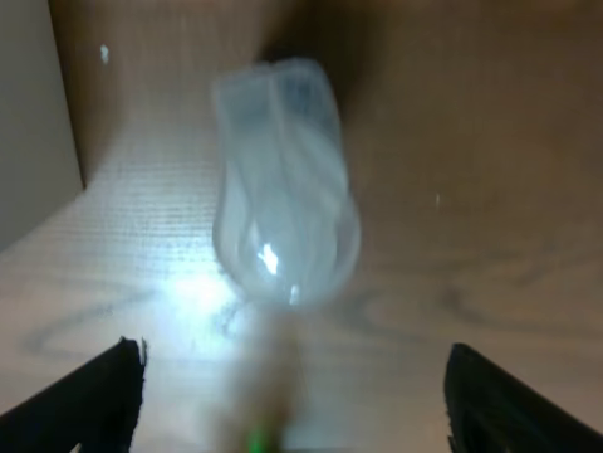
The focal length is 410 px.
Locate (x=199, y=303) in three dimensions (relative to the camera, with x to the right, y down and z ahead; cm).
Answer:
(-7.3, 5.5, 29.1)

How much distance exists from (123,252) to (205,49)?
141 mm

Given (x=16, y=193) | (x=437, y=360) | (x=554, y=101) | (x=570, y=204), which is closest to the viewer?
(x=16, y=193)

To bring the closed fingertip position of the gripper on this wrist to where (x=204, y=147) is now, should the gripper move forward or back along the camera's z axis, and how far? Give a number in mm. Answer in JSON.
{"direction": "forward", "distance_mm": 153}

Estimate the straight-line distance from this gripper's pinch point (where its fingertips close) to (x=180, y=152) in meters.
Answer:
0.186

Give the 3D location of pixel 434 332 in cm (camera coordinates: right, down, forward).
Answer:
(10.1, 8.1, 31.3)

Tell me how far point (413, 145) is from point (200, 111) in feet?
0.432

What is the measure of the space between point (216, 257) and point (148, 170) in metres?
0.072

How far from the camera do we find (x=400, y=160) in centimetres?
25.8

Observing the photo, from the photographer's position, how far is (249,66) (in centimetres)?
23.1

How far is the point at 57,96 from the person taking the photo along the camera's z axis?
22.0 cm

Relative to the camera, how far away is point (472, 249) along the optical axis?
287 mm

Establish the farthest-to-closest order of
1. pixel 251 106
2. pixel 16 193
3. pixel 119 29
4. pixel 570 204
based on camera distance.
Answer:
pixel 570 204, pixel 119 29, pixel 16 193, pixel 251 106

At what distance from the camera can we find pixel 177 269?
27.9cm

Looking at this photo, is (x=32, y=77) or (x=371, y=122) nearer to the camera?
(x=32, y=77)

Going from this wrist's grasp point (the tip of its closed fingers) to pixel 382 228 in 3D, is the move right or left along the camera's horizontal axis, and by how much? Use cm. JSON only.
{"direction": "right", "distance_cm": 5.7}

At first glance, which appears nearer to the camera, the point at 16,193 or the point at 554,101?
the point at 16,193

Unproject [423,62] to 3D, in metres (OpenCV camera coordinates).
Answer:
(0.071, -0.095, 0.236)

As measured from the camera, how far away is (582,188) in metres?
0.273

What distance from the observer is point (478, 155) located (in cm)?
26.0

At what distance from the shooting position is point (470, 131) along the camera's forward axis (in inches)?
9.97

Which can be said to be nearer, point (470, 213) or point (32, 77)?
point (32, 77)

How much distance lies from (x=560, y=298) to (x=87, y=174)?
13.53 inches

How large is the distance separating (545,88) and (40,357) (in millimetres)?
392

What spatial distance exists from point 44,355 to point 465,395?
0.319m

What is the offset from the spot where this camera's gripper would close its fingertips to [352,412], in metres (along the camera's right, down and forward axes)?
(0.045, 0.120, 0.246)

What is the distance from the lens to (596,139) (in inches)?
10.24
